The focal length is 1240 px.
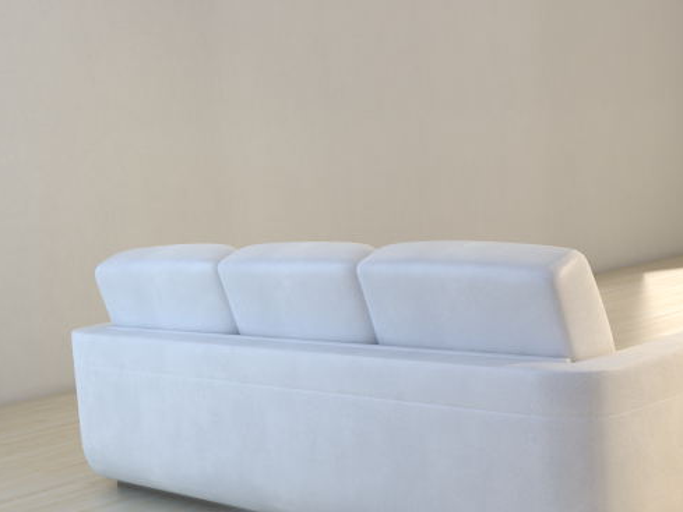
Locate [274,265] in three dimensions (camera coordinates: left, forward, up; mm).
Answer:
(197, 3628, -29)

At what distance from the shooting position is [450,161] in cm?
868

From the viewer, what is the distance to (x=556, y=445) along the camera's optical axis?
295 cm

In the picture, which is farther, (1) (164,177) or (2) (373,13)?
(2) (373,13)

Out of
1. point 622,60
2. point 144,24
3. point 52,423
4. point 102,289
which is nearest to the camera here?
point 102,289

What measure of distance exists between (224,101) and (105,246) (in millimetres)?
1194

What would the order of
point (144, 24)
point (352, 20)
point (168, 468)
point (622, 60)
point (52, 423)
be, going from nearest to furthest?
point (168, 468), point (52, 423), point (144, 24), point (352, 20), point (622, 60)

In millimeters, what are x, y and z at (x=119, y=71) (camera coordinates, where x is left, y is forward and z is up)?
(1188, 6594, 987)

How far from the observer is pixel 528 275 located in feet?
9.96

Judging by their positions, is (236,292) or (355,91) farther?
(355,91)

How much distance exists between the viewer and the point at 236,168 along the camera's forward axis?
7218 millimetres

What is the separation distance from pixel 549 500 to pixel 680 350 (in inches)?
19.9

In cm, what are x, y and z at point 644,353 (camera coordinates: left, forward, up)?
(-73, 307, -24)

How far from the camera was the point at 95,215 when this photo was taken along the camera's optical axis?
21.2 ft

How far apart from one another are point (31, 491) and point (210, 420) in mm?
949

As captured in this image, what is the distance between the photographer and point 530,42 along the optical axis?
30.7 ft

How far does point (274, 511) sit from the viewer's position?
3.68 metres

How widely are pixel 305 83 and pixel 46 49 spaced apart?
1.88m

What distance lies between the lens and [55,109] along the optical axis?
248 inches

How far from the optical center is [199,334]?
3.95 m

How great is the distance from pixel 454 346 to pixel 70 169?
3583 millimetres

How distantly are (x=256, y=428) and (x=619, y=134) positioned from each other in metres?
7.22

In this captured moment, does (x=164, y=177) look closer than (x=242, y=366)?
No
